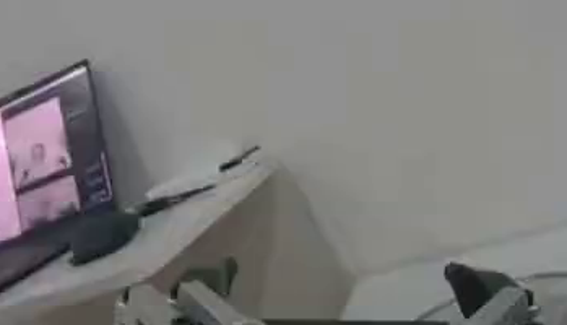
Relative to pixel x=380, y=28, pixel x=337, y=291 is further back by 0.134 m.
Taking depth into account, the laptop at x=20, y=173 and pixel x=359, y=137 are 0.586 m apart.
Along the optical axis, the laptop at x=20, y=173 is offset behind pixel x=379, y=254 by 0.142 m.
